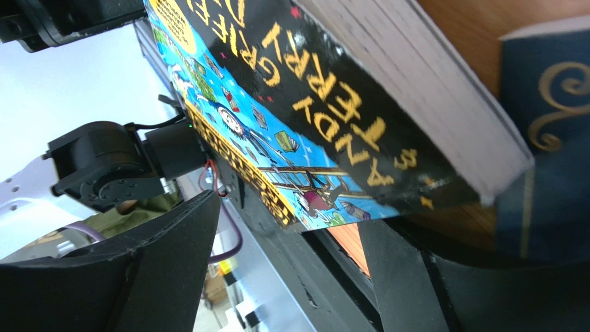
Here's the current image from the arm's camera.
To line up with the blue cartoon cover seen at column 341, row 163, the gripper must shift right.
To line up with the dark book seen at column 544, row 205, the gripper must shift right.
